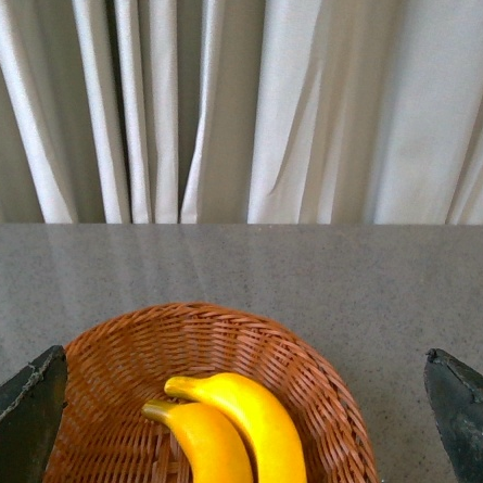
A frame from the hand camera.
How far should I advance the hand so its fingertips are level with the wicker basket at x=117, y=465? The wicker basket at x=117, y=465 is 12.0 centimeters ahead.
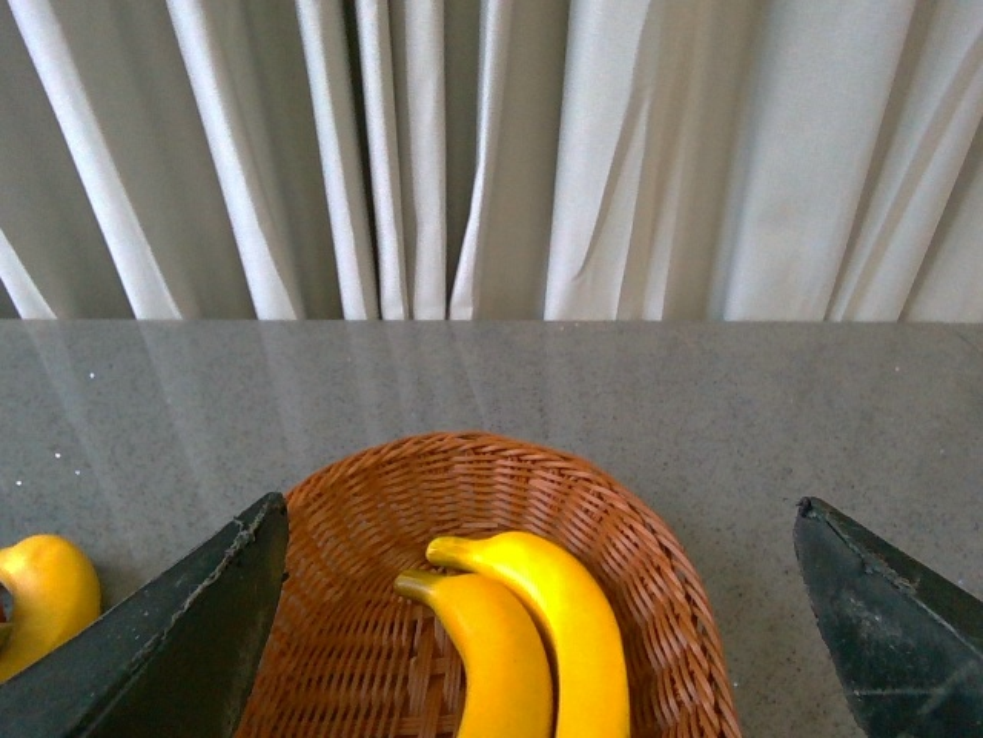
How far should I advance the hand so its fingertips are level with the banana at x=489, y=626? The banana at x=489, y=626 is 11.4 centimeters ahead.
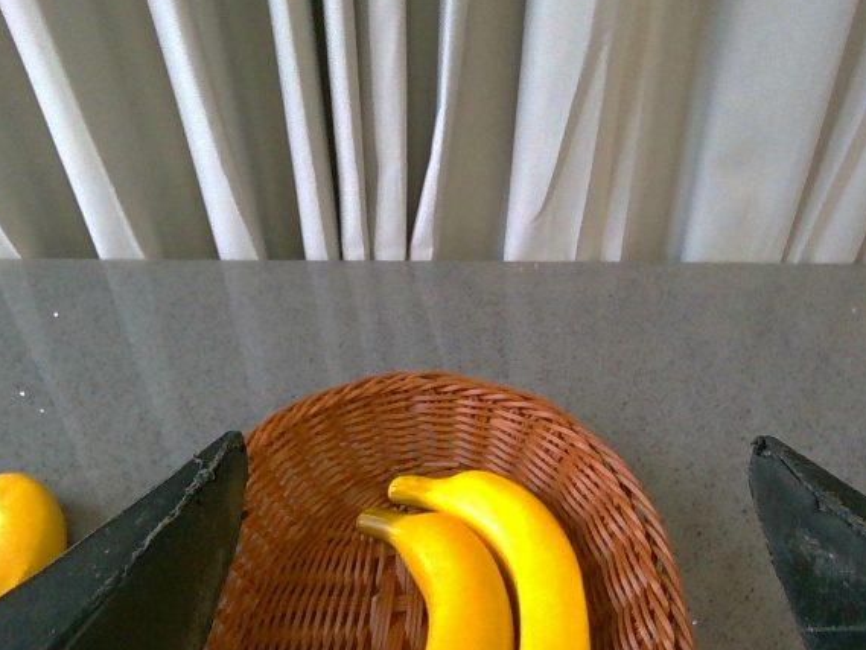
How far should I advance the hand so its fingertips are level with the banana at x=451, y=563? The banana at x=451, y=563 is 11.4 centimeters ahead.
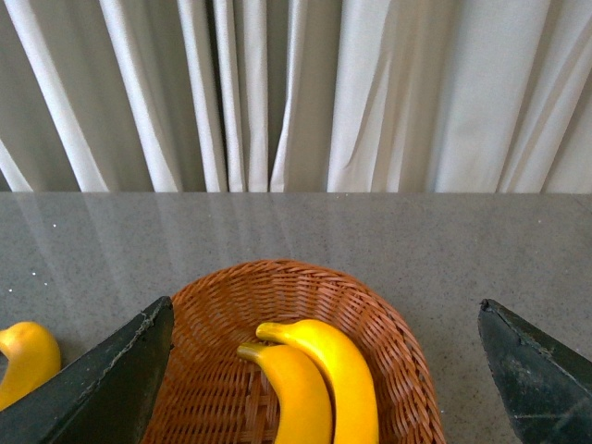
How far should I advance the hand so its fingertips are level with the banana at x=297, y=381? The banana at x=297, y=381 is 10.9 centimeters ahead.
